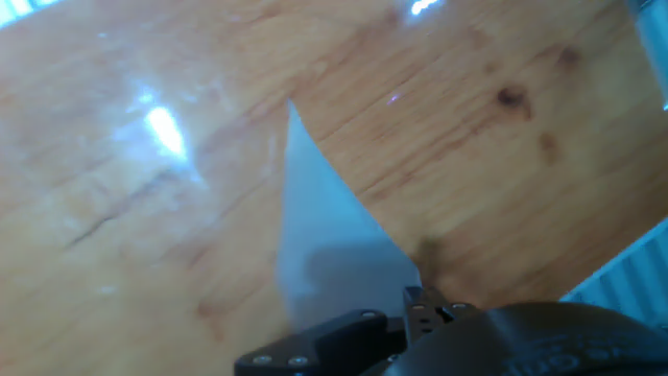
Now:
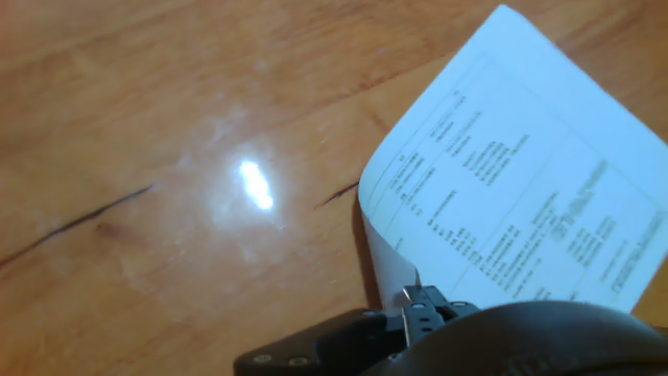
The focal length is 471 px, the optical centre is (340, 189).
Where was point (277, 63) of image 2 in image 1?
out of view
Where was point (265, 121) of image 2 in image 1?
out of view
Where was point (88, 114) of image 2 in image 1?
out of view
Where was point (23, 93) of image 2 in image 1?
out of view
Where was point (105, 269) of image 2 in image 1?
out of view
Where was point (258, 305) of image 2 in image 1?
out of view
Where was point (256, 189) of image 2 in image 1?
out of view
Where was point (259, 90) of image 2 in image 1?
out of view
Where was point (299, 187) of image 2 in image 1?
out of view
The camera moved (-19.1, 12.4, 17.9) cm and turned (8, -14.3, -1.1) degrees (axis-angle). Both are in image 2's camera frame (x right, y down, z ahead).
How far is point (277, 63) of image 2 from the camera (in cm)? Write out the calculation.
Match in image 1: out of view, so can't triangulate
Estimated depth ≈ 32.0 cm
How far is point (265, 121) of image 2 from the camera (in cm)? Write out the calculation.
Match in image 1: out of view, so can't triangulate
Estimated depth ≈ 31.3 cm
